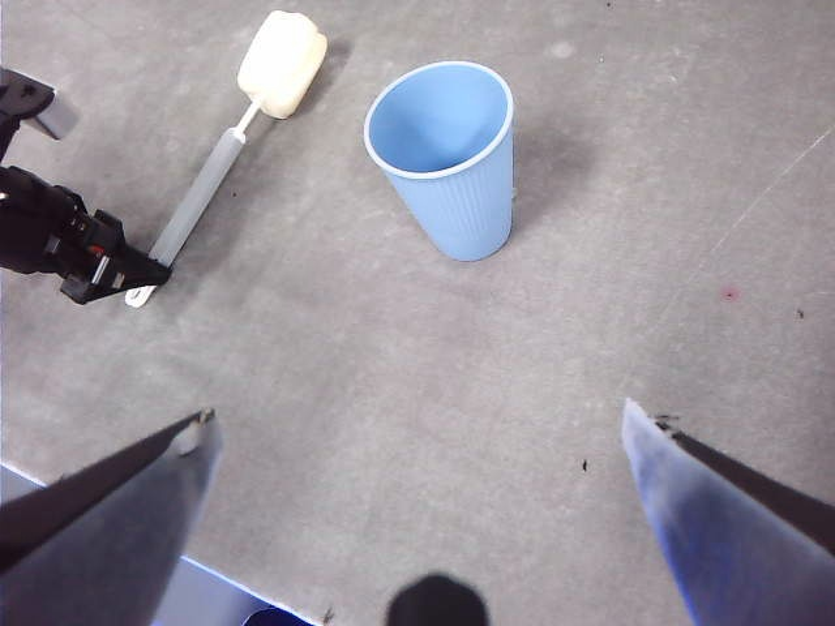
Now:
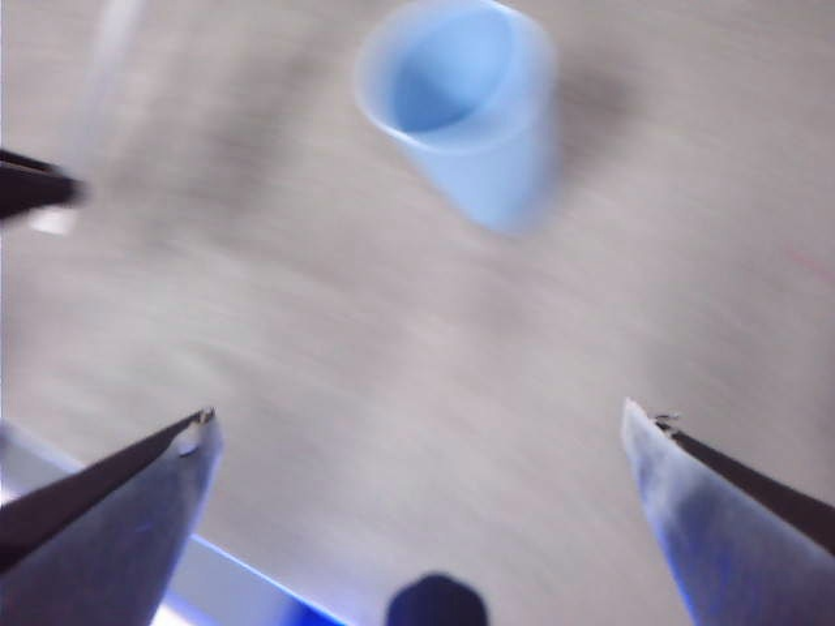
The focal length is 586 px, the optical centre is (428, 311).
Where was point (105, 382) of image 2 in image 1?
[73, 392]
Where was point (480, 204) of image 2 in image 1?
[453, 235]
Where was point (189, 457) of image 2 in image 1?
on the gripper
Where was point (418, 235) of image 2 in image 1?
[392, 265]
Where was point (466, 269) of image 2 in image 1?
[436, 296]
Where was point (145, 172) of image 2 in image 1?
[132, 199]
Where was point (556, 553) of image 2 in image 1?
[511, 549]
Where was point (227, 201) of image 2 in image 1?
[212, 228]
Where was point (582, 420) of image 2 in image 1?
[537, 429]
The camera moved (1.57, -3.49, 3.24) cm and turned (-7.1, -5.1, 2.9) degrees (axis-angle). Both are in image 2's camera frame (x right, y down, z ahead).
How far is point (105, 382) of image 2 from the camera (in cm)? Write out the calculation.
In image 1: (73, 392)
Lens distortion: small
Corrected for the turn = (73, 392) rotated by (7.1, 5.1, -2.9) degrees = (147, 332)
Parallax in y = 332 - 382 = -50 px
Pixels from centre = 332 - 311 = 21 px
Depth = (focal length * move down - pixels from centre * move ahead) / parallax = (586 * (-3.49) - 21 * 3.24) / (-50) = (-2045.14 - 68.04) / (-50) = -2113.18 / (-50) = 42.3 cm
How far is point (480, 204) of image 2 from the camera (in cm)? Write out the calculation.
In image 1: (453, 235)
Lens distortion: small
Corrected for the turn = (453, 235) rotated by (7.1, 5.1, -2.9) degrees = (501, 156)
Parallax in y = 156 - 204 = -48 px
Pixels from centre = 156 - 311 = -155 px
Depth = (focal length * move down - pixels from centre * move ahead) / parallax = (586 * (-3.49) - (-155) * 3.24) / (-48) = (-2045.14 - (-502.2)) / (-48) = -1542.94 / (-48) = 32.1 cm
